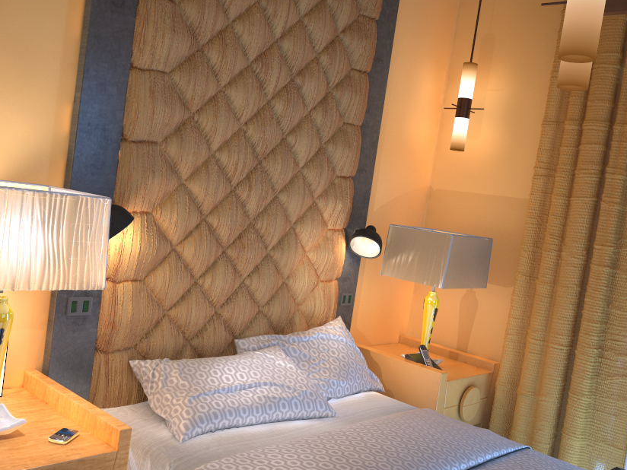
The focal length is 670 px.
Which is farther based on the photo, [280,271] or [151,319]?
[280,271]

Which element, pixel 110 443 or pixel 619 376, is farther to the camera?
pixel 619 376

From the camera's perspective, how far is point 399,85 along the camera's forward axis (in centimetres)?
413

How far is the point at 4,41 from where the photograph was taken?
7.77 feet

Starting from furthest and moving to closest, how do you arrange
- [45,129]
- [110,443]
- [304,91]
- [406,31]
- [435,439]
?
[406,31], [304,91], [435,439], [45,129], [110,443]

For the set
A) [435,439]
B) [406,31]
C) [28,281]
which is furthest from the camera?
[406,31]

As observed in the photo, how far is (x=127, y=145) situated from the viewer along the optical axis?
2716 millimetres

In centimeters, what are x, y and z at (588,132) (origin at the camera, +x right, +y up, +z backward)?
(146, 55, -365)

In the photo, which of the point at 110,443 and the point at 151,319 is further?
the point at 151,319

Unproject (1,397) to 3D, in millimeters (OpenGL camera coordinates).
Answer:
(-1152, -599, -2447)

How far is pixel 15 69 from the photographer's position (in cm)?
241

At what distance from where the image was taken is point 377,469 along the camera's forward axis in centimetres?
238

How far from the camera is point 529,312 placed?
389 centimetres

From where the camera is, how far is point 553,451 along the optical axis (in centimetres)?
377

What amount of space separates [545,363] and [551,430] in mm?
362

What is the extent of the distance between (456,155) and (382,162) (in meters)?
0.60

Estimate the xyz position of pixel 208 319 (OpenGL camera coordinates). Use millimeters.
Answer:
(-500, -402, -3178)

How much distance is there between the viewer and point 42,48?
2470mm

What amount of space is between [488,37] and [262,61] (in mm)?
1822

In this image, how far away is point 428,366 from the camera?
12.2 ft

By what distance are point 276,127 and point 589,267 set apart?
1857mm

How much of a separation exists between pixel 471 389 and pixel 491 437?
819 millimetres

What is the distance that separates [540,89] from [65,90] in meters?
2.77
